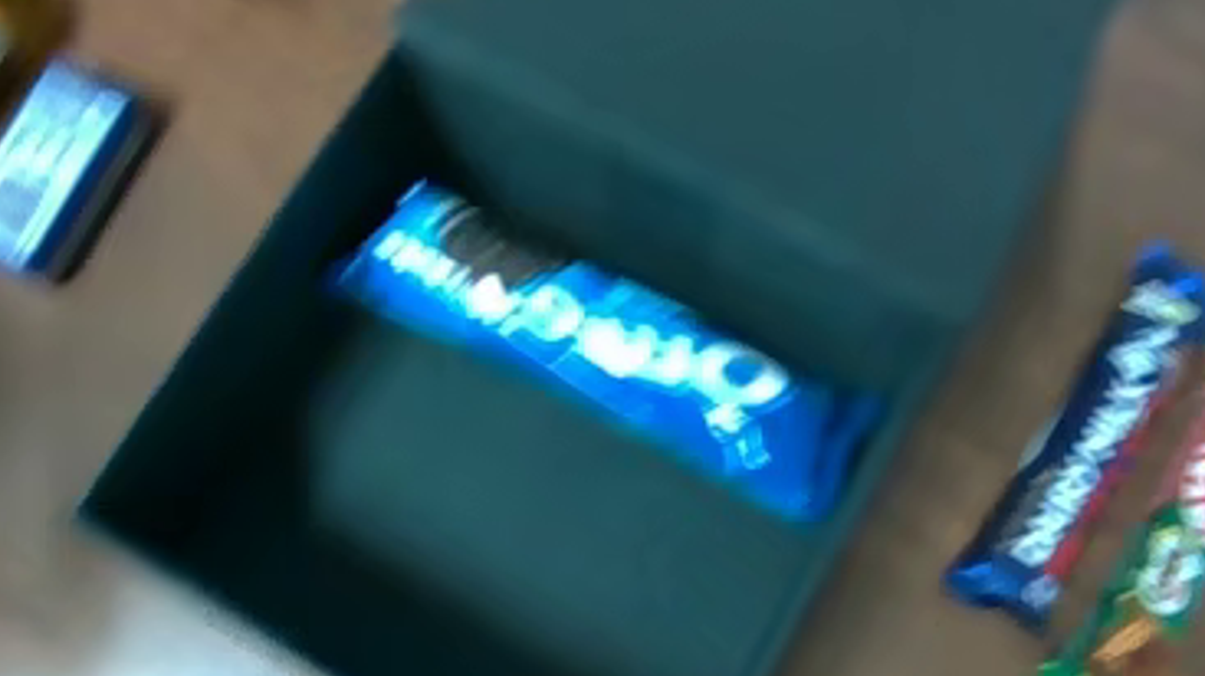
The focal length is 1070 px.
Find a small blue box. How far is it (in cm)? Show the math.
Location: (50, 182)
Endpoints: (2, 263), (110, 83)
Apparent span = √((110 - 2)² + (263 - 83)²) = 210 px
Actual span ≈ 7.8 cm
Depth = focal length × actual span / apparent span = 1070 × 7.8 / 210 = 39.7 cm
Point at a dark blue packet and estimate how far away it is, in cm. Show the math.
Location: (1183, 303)
Endpoints: (997, 604), (1198, 273)
Apparent span = √((1198 - 997)² + (604 - 273)²) = 387 px
Actual span ≈ 13.8 cm
Depth = focal length × actual span / apparent span = 1070 × 13.8 / 387 = 38.2 cm
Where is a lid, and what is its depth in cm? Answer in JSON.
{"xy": [825, 41], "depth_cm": 36.7}
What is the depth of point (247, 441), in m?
0.375
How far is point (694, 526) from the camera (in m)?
0.375
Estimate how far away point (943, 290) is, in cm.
30.8
